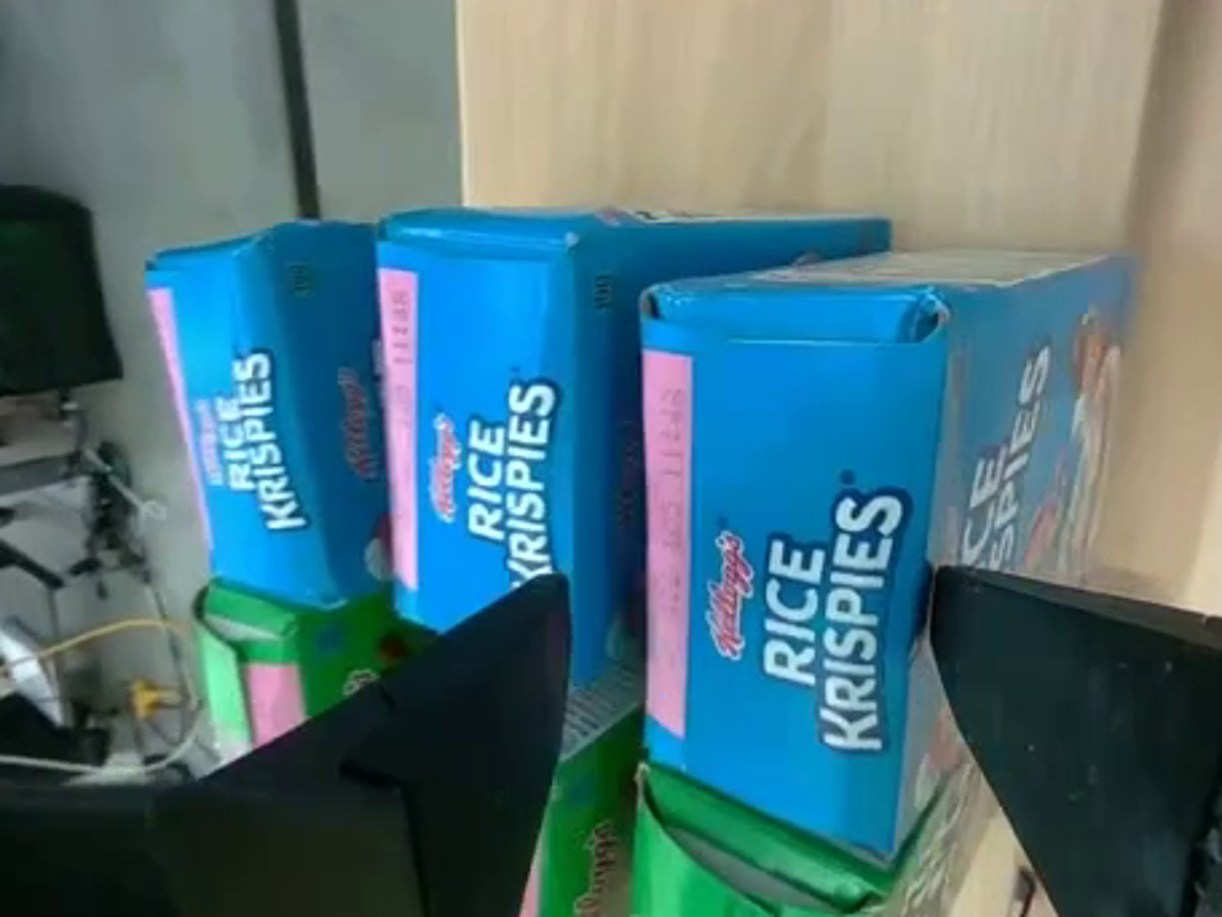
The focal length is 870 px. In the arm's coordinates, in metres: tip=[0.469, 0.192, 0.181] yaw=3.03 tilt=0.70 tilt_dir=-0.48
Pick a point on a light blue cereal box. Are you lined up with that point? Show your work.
Light blue cereal box: at (877, 561)
Spot straight below the gripper: (755, 609)
Gap right in the picture ≈ 0.015 m
Gap up in the picture ≈ 0.008 m
Picture right, in the arm's axes = (cos(yaw), sin(yaw)) = (cos(3.03), sin(3.03)) = (-0.994, 0.111)
Picture up, in the arm's axes = (-sin(yaw), cos(yaw)) = (-0.111, -0.994)
Move = gap right * picture right + gap up * picture up = 0.015 * (-0.994, 0.111) + 0.008 * (-0.111, -0.994) = (-0.016, -0.006) m
Goal = tip + move = (0.469, 0.192) + (-0.016, -0.006) = (0.453, 0.186) m
Length of the move = sqrt((-0.016)^2 + (-0.006)^2) = 0.017 m
Lined up (within 0.02 m)? 0.017 < 0.02, so yes
